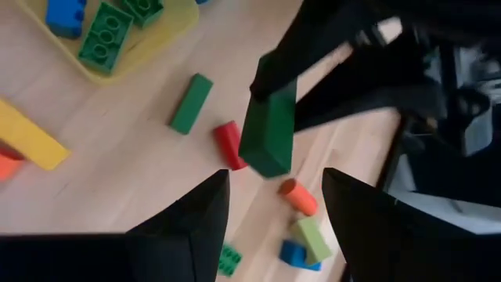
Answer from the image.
Would it be wrong to deny that the orange bar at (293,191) is to the right of the green block at (200,84), from the camera's perspective? -> Yes.
Treating the picture as a map oriented with north at the top, which is further south: the green block at (200,84) or the orange bar? -> The orange bar.
If the orange bar drifted to the left in the image and the green block at (200,84) didn't move, would the two get closer horizontally? -> Yes.
Would an arrow drawn from the gripper pointing away from the yellow arched block at (21,134) aim to the left or right? -> Right.
With equal real widths, which would appear narrower in the image: the yellow arched block at (21,134) or the orange bar? -> The orange bar.
